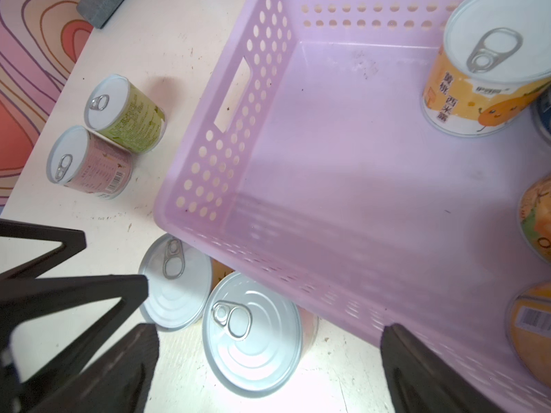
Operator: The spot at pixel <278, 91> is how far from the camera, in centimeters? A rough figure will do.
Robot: I'd say 28 cm.
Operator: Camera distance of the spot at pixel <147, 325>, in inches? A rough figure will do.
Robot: 4 in or so.
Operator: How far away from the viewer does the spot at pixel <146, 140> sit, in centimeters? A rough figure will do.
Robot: Somewhere near 32 cm.
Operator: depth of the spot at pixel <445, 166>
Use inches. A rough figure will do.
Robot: I'd say 8 in.
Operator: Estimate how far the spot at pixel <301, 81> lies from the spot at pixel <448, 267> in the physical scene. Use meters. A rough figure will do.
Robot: It comes to 0.23 m.
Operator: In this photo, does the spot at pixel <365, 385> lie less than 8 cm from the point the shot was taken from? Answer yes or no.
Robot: No.
